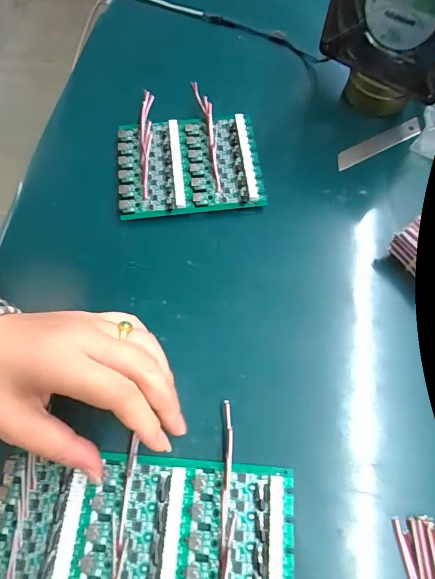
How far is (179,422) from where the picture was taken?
23.7 cm

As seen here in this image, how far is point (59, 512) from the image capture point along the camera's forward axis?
0.227 metres

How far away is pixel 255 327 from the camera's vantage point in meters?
0.285

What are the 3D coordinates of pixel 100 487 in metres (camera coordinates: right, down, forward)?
(-0.076, 0.129, 0.235)

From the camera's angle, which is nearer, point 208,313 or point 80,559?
point 80,559

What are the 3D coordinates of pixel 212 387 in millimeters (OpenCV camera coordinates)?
(-4, 71, 260)

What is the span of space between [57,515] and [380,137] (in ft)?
1.302

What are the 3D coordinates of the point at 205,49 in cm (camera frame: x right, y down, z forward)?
(-1.5, -29.6, 44.7)

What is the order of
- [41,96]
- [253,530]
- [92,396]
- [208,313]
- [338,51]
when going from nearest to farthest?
[92,396], [253,530], [208,313], [338,51], [41,96]

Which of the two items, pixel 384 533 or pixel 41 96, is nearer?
pixel 384 533

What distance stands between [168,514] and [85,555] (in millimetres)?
55

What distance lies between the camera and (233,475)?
0.778 feet

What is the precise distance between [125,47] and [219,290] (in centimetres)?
41.2

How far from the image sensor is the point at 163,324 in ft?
0.919

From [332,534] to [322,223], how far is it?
23.0cm

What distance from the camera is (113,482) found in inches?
9.33

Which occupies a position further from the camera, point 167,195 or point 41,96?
point 41,96

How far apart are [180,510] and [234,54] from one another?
18.83 inches

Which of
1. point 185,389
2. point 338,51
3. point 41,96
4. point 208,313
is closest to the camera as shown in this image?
point 185,389

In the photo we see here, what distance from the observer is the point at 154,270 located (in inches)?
11.67

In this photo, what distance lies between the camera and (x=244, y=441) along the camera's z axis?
0.246 metres

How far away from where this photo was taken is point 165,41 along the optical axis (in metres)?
0.466

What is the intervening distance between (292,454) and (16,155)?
1.416 metres
